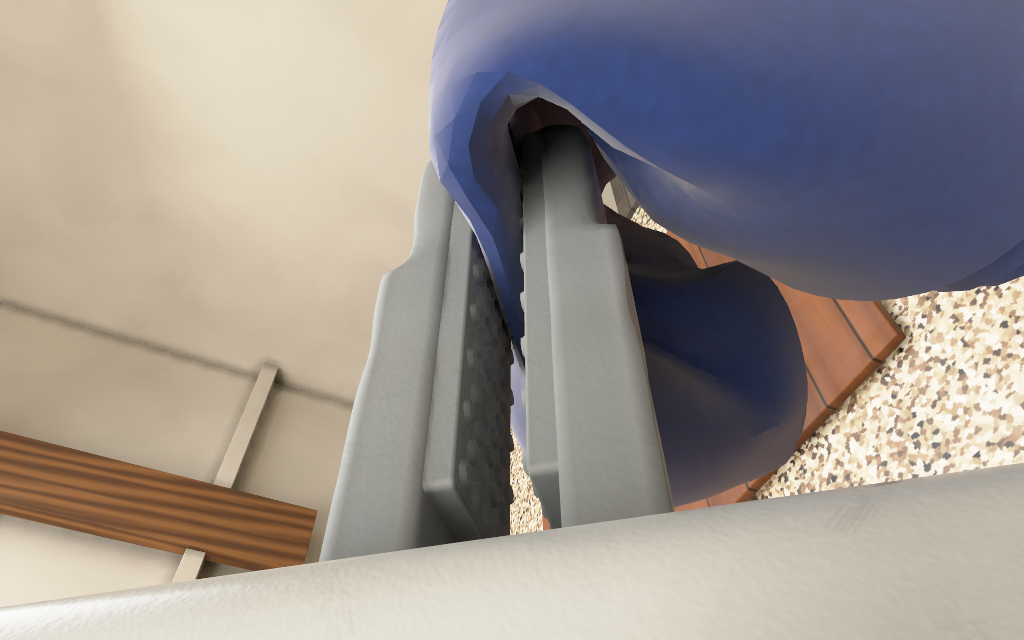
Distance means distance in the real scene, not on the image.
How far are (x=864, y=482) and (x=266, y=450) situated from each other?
82.09 inches

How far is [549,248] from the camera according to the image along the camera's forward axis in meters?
0.093

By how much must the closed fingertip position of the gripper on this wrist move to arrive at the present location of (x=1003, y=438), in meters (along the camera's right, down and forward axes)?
(0.275, 0.102, 0.256)

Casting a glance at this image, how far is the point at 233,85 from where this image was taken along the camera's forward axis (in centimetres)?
187.4

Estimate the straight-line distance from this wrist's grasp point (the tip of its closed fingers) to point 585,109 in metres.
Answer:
0.059

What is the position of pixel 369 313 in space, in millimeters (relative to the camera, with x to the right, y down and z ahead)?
(-467, -21, 2324)

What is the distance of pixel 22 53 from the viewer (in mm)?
1819

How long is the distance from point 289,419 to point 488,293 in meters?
2.444

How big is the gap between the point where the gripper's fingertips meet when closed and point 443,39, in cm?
4.6

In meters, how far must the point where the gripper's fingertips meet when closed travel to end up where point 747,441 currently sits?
0.078

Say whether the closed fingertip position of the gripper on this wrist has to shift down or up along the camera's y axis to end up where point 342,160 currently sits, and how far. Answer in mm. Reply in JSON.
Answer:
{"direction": "up", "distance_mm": 416}

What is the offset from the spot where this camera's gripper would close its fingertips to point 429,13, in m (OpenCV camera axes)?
(-0.207, -0.731, 1.629)

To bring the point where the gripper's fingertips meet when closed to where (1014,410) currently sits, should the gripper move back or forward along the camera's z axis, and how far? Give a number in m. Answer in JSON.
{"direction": "forward", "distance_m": 0.255}

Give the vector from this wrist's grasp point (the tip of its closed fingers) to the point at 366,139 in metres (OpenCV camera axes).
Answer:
(-0.405, -0.466, 1.825)

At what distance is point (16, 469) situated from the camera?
1.798 m

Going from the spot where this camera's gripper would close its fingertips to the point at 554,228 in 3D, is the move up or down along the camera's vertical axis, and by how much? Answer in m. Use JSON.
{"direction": "down", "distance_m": 0.023}

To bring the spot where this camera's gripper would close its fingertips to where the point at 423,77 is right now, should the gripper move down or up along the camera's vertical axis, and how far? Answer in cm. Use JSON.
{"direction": "up", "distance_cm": 60.3}

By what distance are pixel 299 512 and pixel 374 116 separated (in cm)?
113.7

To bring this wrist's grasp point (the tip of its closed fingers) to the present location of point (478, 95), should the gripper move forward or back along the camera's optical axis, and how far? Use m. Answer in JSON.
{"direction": "back", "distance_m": 0.056}

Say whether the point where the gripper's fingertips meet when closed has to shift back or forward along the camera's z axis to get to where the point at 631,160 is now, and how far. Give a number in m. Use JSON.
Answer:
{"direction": "back", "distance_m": 0.034}
